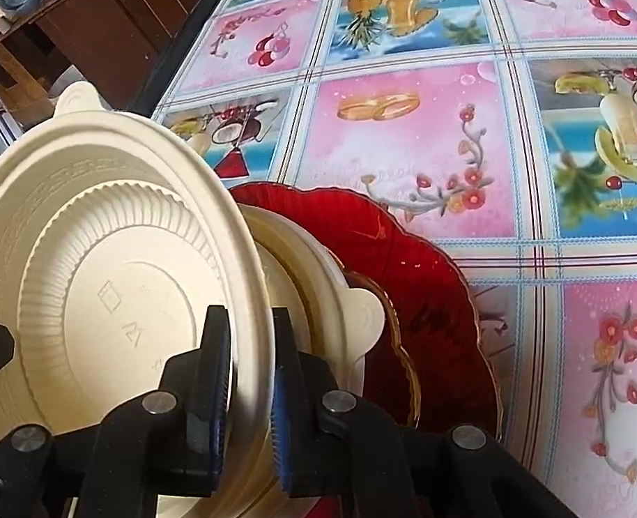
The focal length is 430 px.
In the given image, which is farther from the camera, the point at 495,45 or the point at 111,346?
the point at 495,45

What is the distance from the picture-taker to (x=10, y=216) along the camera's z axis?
0.138 metres

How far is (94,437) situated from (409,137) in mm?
220

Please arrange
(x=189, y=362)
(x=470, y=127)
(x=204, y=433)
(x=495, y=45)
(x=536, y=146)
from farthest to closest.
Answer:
1. (x=495, y=45)
2. (x=470, y=127)
3. (x=536, y=146)
4. (x=189, y=362)
5. (x=204, y=433)

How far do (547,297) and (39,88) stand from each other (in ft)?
7.303

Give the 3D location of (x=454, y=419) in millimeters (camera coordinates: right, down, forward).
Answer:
(45, 52, 128)

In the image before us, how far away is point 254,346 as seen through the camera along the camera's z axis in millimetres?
93

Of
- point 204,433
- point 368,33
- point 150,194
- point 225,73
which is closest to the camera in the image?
point 204,433

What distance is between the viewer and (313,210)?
0.180 m

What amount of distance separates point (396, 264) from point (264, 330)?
0.259ft

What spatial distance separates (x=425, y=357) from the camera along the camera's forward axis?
14.6 cm

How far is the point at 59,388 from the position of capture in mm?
155

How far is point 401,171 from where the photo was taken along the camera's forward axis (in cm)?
22.9

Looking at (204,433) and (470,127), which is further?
(470,127)

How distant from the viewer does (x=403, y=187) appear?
224 millimetres

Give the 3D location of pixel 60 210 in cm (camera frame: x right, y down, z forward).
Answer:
(-10.2, -1.7, 14.8)

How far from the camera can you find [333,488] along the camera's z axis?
0.070 metres

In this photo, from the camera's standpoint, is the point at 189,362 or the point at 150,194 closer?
the point at 189,362

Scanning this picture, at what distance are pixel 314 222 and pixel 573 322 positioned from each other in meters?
0.123

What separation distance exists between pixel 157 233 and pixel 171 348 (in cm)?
4.3

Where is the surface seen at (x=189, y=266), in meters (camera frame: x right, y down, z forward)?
(-0.045, 0.003, 0.147)

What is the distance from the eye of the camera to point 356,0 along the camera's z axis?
1.088 feet

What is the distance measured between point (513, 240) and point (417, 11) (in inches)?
8.40
